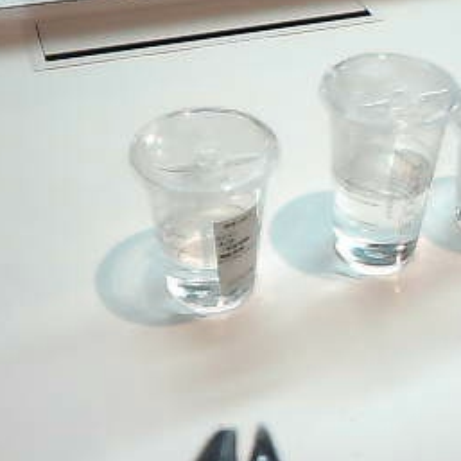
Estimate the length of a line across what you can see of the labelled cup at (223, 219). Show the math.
Real size: about 13.8 cm
Edges: (192, 110), (245, 297)
Apparent size = sqrt((245 - 192)^2 + (297 - 110)^2) = 194 px
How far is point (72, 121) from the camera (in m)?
0.765
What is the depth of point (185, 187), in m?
0.497
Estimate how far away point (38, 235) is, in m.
0.632
